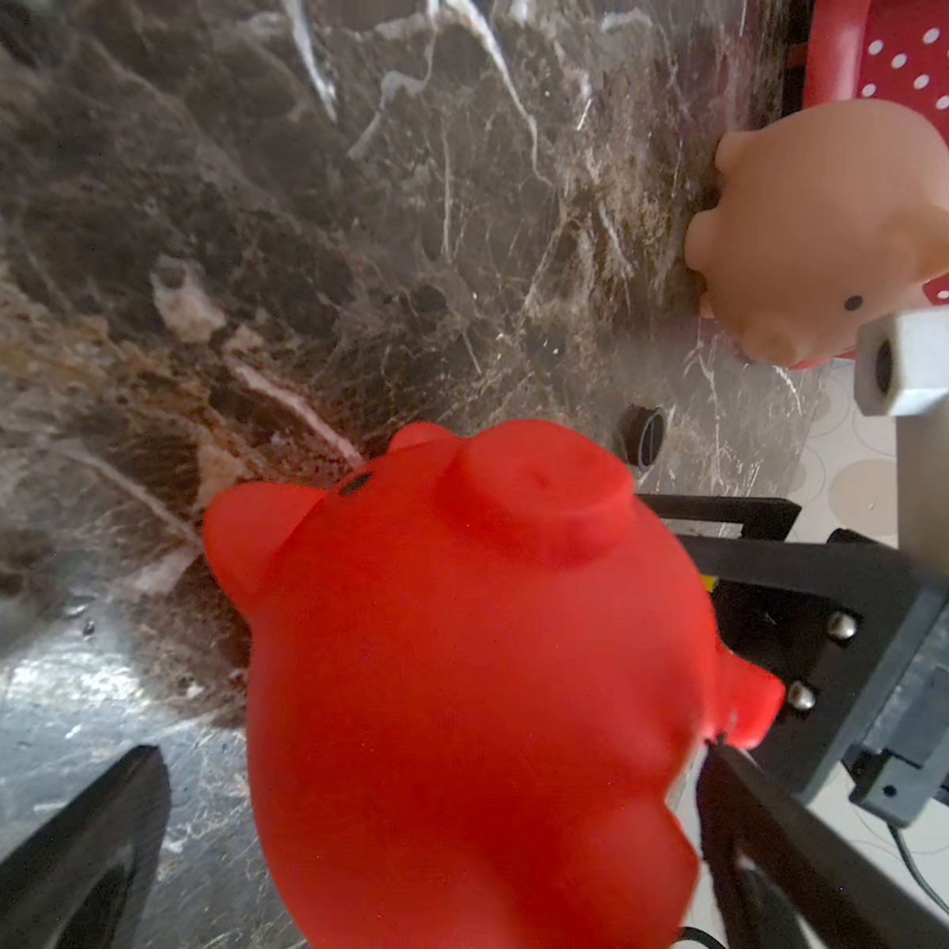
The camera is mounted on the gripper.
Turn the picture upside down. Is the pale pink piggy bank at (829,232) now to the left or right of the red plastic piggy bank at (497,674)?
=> left
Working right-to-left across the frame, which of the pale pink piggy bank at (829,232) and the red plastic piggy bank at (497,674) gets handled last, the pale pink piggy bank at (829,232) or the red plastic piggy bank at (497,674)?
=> the red plastic piggy bank
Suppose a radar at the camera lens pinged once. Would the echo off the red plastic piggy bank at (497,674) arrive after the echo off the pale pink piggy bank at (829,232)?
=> no
